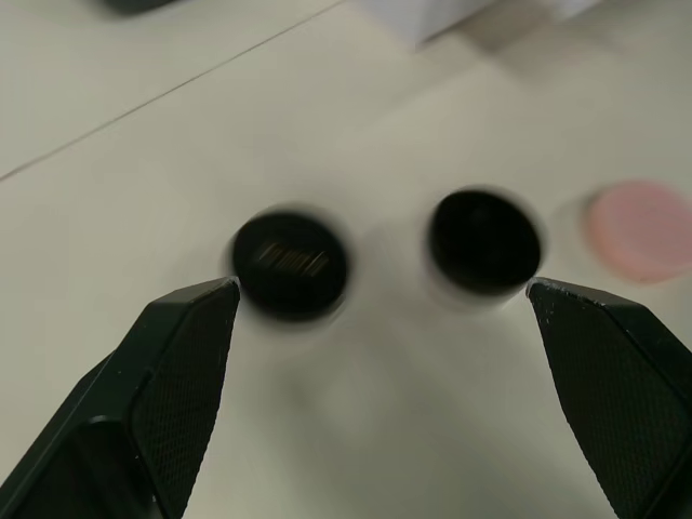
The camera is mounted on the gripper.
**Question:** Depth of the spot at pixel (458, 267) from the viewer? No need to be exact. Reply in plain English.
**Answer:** It's roughly 18 cm from the lens.

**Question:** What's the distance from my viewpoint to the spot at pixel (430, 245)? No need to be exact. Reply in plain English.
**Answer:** I'd say 19 cm.

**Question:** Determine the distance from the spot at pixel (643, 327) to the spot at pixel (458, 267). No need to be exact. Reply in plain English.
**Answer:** Estimated: 11 cm.

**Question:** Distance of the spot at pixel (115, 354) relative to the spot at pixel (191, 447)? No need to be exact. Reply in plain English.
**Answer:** Close to 2 cm.

